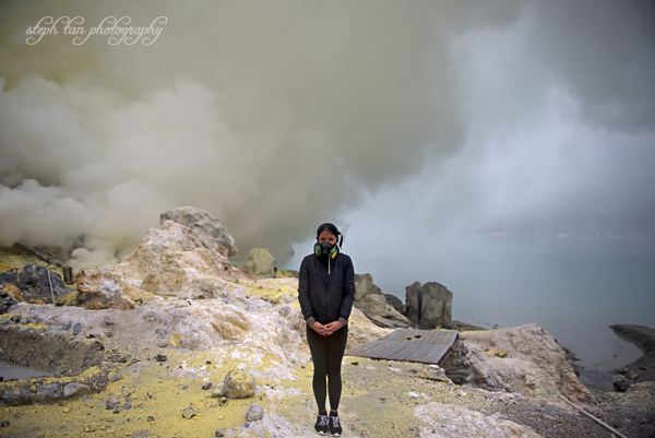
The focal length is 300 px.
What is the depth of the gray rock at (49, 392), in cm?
297.3
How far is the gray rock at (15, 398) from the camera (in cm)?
279.7
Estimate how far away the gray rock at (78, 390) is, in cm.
313.6
